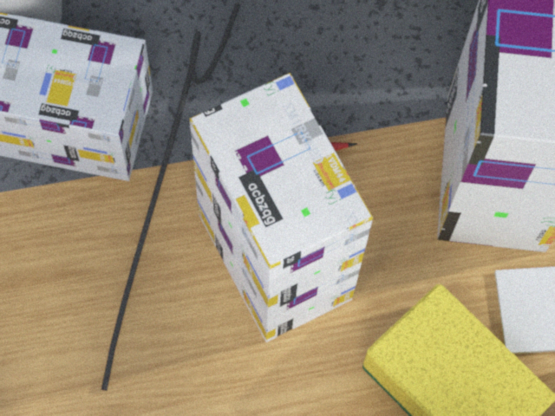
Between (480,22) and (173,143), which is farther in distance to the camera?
(173,143)

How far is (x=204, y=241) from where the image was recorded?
0.865 meters

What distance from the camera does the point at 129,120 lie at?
0.834 metres

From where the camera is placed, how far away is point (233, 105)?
2.397 feet

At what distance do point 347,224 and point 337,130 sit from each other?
7.72 inches

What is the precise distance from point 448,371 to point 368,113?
19.4 centimetres

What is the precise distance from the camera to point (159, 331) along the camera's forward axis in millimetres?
843

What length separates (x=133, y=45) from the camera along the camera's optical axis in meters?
0.830

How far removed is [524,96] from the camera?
0.717 m

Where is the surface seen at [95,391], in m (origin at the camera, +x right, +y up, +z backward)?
(-0.112, -0.113, -0.829)

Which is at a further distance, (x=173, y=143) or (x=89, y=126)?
(x=173, y=143)

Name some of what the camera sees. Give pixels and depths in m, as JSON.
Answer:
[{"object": "box", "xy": [278, 205], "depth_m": 0.711}]

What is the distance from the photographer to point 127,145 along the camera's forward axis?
84.2 centimetres

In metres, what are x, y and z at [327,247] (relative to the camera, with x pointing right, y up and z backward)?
(0.027, -0.021, -0.718)

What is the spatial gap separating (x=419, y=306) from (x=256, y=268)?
121 millimetres

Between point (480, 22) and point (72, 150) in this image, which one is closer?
point (480, 22)

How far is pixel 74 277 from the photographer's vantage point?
854 millimetres

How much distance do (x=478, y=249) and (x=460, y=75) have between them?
0.374ft
